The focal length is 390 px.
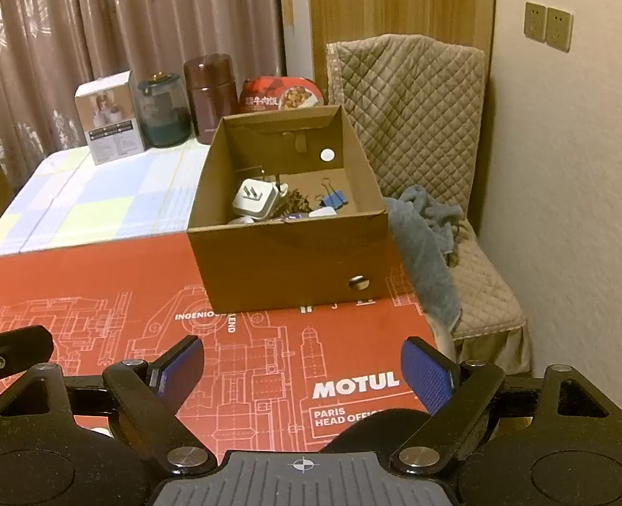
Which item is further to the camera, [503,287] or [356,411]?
[503,287]

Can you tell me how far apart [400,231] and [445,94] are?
1.244ft

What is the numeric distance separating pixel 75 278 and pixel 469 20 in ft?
3.472

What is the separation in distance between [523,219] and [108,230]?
973 mm

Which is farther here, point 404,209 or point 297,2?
point 297,2

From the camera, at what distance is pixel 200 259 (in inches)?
16.43

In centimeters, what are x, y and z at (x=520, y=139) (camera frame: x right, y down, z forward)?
(54.1, -28.9, 88.9)

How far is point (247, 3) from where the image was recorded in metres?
1.457

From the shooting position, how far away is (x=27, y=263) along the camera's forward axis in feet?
1.886

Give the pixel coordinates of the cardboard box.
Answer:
[288,221]

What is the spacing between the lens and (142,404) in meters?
0.073

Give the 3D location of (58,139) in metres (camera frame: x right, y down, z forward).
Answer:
(-1.269, -0.572, 1.641)

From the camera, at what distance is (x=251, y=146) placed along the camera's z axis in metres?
0.680

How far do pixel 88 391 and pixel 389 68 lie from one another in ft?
3.091

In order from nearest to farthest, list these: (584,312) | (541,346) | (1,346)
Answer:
(1,346), (584,312), (541,346)

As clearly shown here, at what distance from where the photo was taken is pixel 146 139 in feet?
2.855

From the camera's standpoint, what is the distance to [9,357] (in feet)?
0.413

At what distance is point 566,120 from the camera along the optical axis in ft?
2.284
